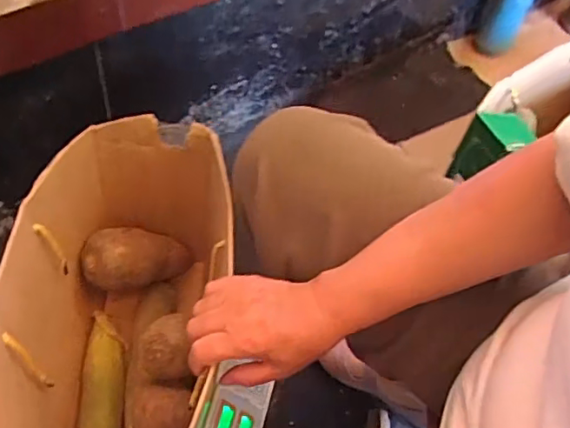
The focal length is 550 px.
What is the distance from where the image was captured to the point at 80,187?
0.580 meters

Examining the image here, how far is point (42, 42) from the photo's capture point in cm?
63.8

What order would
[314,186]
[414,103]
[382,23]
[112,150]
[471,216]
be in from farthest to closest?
[414,103]
[382,23]
[112,150]
[314,186]
[471,216]

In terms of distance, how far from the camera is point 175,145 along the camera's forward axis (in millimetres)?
614

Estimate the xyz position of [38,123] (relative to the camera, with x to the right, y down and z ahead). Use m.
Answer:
(-0.340, -0.124, 0.738)

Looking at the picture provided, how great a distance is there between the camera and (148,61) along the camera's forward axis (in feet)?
2.626

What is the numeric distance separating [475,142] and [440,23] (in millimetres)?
459

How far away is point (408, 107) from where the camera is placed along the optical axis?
4.198 feet

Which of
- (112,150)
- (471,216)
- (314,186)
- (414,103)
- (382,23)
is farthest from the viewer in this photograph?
(414,103)

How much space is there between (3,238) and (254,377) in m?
0.600

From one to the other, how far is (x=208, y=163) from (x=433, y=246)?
278mm

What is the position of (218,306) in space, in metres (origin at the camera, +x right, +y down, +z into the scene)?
(-0.055, 0.076, 0.440)

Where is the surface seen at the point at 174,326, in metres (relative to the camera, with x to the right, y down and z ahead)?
(-0.117, 0.118, 0.556)

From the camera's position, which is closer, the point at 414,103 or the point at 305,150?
the point at 305,150

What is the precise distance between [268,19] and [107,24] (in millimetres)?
288

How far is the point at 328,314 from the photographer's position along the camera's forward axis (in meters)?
0.433

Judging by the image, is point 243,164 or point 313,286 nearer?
point 313,286

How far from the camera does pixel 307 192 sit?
495mm

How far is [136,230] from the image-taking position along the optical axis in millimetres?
665

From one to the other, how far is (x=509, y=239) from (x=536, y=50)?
1053mm

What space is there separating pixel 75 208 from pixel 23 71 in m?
0.194

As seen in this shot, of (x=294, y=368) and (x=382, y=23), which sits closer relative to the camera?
(x=294, y=368)

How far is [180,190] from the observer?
2.193 feet
